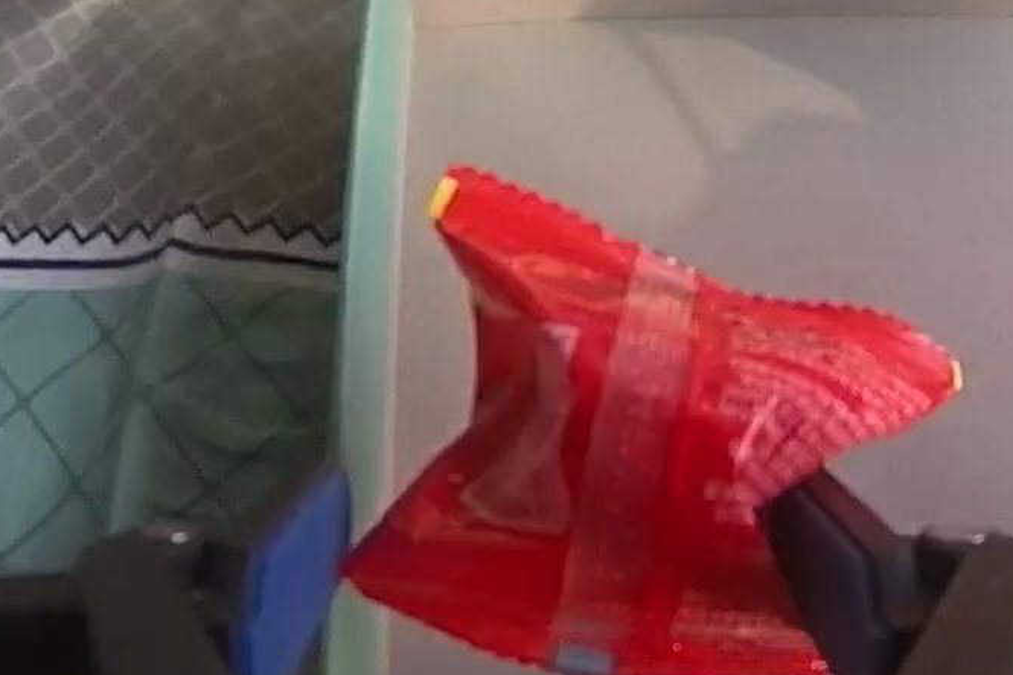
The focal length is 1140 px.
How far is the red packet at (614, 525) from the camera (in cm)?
14.6
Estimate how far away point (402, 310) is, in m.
0.258
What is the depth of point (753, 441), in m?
0.133
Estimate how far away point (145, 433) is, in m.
0.237
